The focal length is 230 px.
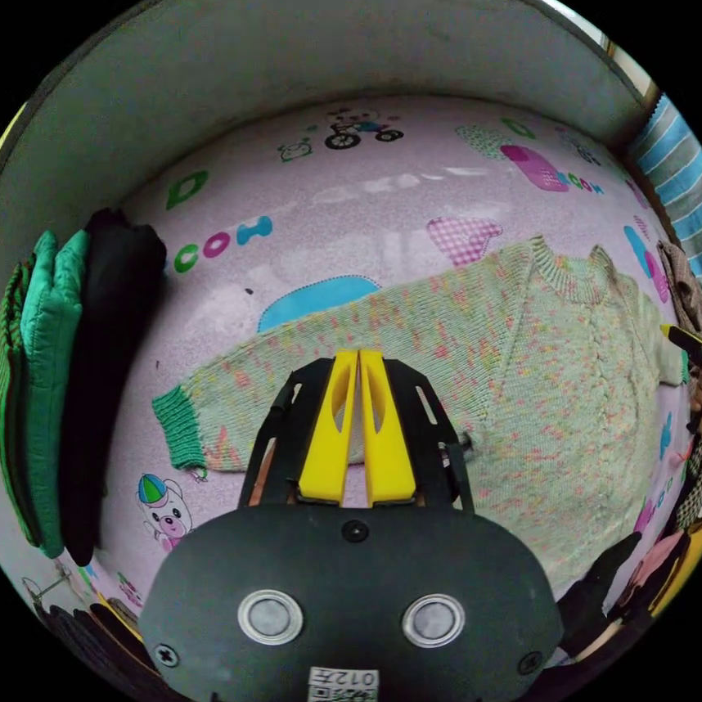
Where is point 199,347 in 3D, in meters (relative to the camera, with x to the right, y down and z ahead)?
(-0.153, -0.005, 0.203)

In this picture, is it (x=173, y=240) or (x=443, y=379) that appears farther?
(x=173, y=240)

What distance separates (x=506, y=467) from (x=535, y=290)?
17.6 cm

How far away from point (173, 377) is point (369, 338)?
0.21 m

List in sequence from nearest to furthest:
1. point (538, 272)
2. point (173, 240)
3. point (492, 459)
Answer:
point (492, 459), point (538, 272), point (173, 240)

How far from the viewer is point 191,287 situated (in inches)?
8.57

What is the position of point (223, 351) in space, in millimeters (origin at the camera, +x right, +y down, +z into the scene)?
(-121, 0, 200)

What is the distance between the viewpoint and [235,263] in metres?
0.22

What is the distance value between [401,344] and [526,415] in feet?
0.43

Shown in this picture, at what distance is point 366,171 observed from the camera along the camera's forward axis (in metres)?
0.23

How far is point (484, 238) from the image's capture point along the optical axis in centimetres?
20.5

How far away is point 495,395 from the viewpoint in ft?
0.56

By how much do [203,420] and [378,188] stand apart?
30.6cm

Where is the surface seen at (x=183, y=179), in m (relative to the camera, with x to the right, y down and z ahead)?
(-0.287, -0.300, 0.268)

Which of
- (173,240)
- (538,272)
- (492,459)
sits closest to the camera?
(492,459)

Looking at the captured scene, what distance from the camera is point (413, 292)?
0.19m

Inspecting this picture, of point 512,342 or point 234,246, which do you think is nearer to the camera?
point 512,342

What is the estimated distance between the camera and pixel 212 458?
0.577 feet

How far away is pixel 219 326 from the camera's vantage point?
0.20m

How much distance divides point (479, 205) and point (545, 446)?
265mm

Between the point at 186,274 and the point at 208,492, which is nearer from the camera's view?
the point at 208,492

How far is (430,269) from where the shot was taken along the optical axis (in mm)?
201

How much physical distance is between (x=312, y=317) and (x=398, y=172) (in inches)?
8.44
